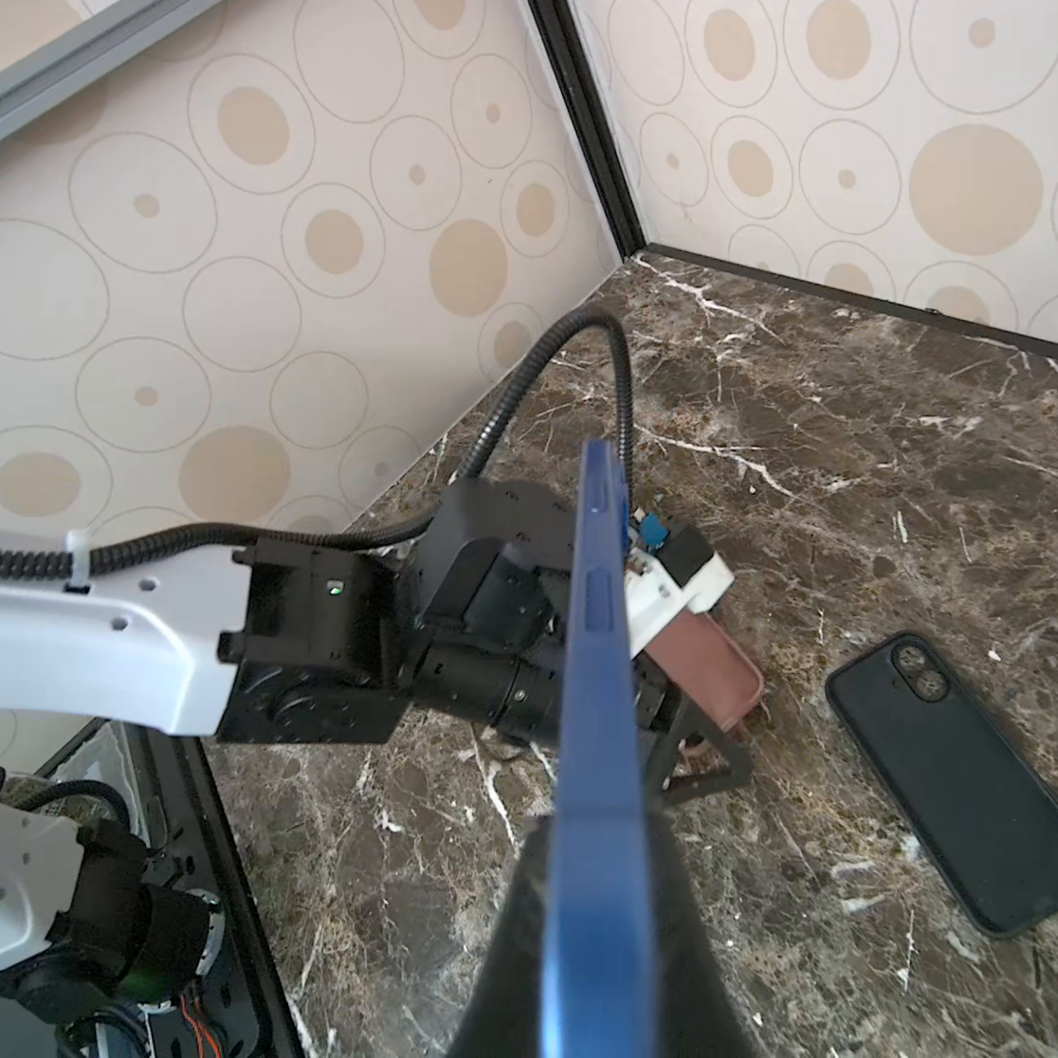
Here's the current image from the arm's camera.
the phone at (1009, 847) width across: 7.2 centimetres.
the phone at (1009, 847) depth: 33.6 centimetres.
